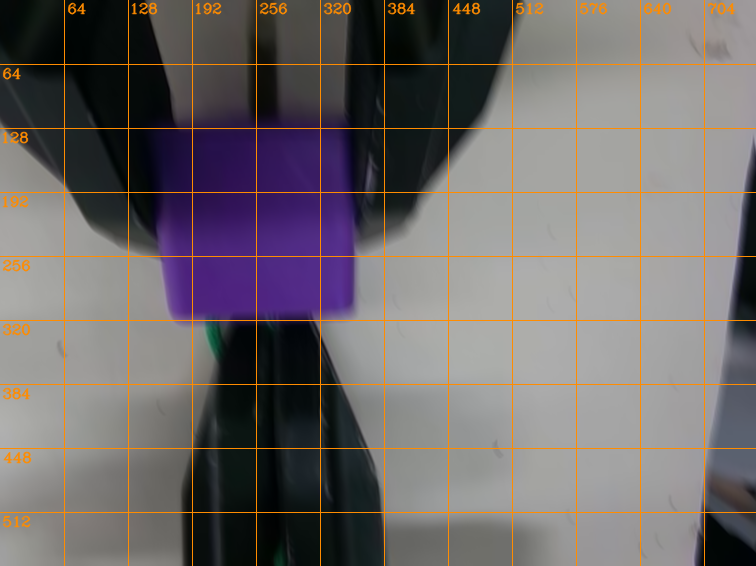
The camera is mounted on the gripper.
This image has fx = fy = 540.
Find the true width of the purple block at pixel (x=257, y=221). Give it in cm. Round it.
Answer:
3 centimeters
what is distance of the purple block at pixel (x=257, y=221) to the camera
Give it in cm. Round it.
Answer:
8 centimeters
